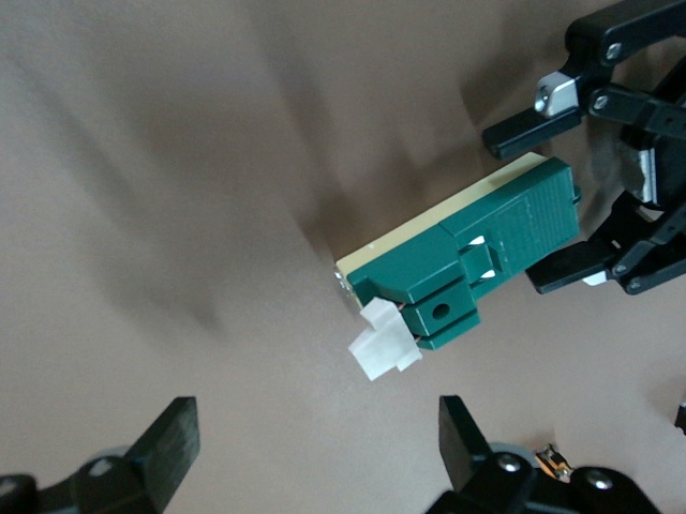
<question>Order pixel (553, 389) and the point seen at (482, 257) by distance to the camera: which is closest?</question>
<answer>the point seen at (482, 257)</answer>
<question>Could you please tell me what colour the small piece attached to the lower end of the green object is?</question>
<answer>White</answer>
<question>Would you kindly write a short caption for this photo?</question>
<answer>Black robot grippers surround a small plastic part lying on a plain, pale surface.</answer>
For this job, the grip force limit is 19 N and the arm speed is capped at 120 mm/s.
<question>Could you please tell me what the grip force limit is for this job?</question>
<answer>The grip force limit is 19 N.</answer>
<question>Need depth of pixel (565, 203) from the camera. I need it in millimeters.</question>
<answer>202 mm</answer>
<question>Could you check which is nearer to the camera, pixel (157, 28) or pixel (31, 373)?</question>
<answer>pixel (157, 28)</answer>
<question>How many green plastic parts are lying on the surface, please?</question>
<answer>There is one green plastic part.</answer>
